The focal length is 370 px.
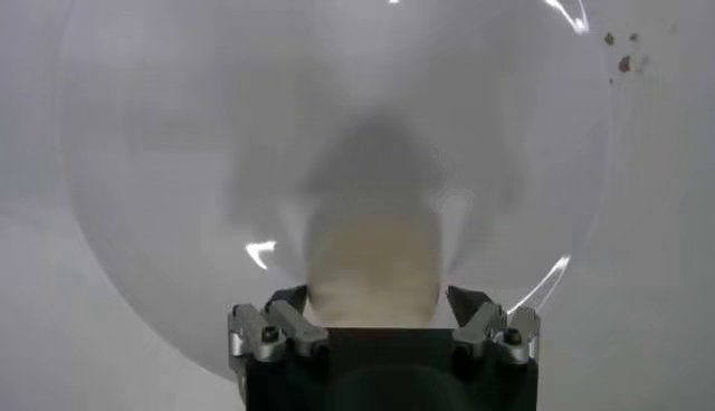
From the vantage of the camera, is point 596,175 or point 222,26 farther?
point 596,175

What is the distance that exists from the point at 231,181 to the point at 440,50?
0.150 m

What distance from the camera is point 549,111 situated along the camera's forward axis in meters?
0.232

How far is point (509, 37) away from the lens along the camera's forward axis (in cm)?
22.4

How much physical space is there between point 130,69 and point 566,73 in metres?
0.258

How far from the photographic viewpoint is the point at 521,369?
147 millimetres

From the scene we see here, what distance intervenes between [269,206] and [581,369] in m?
0.251

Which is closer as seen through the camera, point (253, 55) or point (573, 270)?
point (253, 55)

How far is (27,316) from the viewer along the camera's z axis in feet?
0.723

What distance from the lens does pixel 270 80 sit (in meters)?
0.217

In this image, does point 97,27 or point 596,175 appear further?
point 596,175

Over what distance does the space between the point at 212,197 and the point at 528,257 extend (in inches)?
8.17

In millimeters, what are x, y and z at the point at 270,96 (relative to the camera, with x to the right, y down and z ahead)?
(-53, -69, 218)

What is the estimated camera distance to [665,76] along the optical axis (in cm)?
24.9

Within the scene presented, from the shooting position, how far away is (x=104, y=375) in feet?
0.751

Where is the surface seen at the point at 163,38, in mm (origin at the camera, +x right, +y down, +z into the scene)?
(-110, -97, 204)

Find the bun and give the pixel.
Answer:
(372, 268)

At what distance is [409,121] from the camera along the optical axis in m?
0.228
